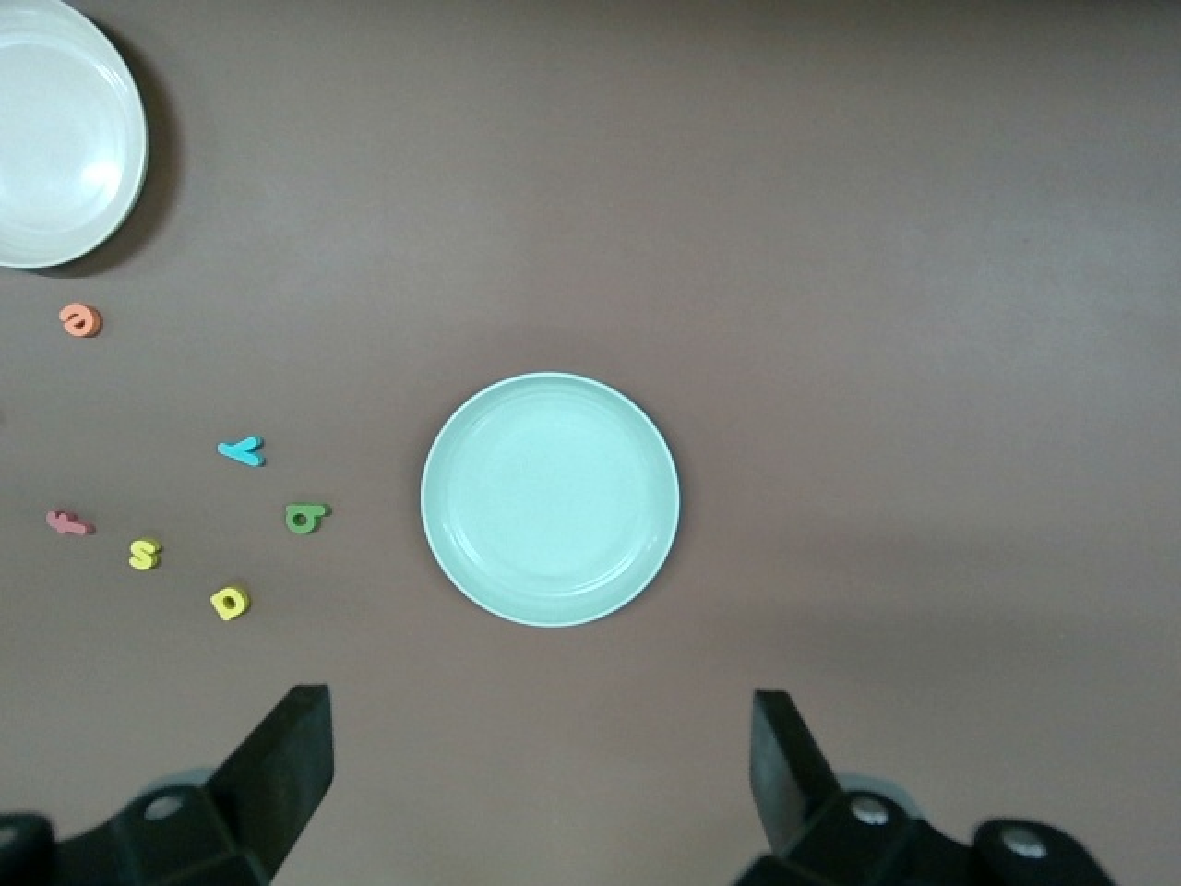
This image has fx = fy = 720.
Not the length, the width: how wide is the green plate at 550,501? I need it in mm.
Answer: 199 millimetres
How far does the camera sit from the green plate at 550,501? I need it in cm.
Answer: 57 centimetres
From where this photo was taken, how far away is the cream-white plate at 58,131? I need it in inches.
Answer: 21 inches
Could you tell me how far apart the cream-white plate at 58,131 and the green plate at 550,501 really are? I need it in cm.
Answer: 47 centimetres
